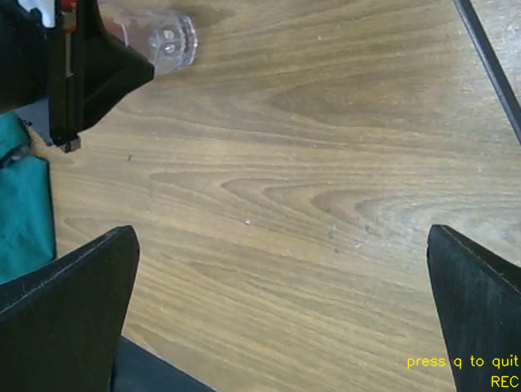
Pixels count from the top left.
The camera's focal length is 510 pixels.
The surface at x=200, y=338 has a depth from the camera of 0.46 meters.
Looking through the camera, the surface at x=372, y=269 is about 0.32 meters away.
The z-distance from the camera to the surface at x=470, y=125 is 0.26 meters.
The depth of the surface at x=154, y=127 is 0.46 meters.
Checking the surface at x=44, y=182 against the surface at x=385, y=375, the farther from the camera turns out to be the surface at x=44, y=182.
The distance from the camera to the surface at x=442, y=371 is 0.29 meters.
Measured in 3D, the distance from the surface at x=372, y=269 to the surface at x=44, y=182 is 0.45 meters.
